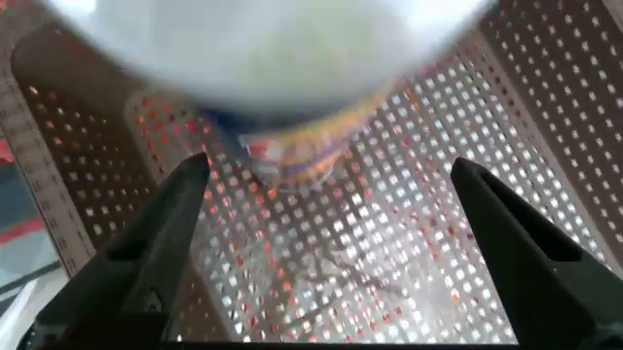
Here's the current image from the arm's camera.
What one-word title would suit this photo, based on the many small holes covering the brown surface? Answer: Perforated
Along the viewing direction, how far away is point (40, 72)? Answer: ~18.8 cm
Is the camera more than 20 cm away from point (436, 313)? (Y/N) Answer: Y
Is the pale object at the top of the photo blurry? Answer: Yes, it is blurry.
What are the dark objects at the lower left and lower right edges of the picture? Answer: They are the black fingers of a gripper.
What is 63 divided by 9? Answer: It is seven.
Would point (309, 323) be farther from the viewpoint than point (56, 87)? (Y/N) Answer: Y
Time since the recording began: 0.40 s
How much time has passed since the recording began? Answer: 0.40 s have passed since the recording began.
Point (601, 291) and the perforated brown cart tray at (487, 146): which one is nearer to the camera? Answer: point (601, 291)
